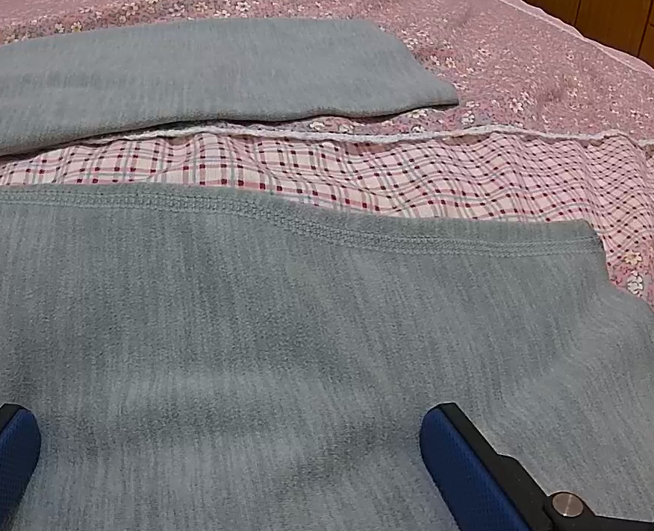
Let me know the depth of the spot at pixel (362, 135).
I'd estimate 19.2 centimetres.

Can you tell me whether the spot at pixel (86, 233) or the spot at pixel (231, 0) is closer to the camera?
The spot at pixel (86, 233) is closest.

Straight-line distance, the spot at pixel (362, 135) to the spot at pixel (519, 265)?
I'd say 8.6 centimetres.

